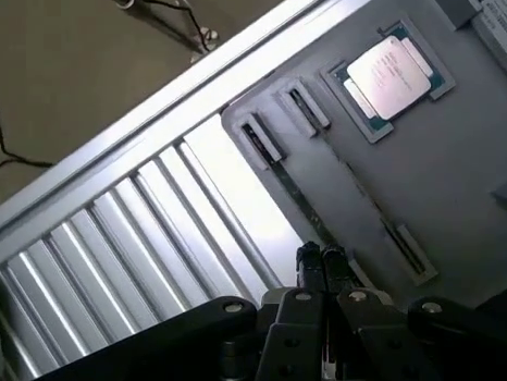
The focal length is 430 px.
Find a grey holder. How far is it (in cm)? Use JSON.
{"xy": [457, 2], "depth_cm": 25.0}
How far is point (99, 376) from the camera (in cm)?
7.6
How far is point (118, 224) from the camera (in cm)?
30.2
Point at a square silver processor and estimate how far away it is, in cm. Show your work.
Location: (387, 75)
Opposite edges: (370, 50), (409, 106)
Span in pixels = √((409 − 370)² + (106 − 50)²) = 68 px
Real span ≈ 4.2 cm
Distance = focal length × real span ÷ span in pixels = 430 × 4.2 ÷ 68 = 26.6 cm
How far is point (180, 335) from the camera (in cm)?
9.0
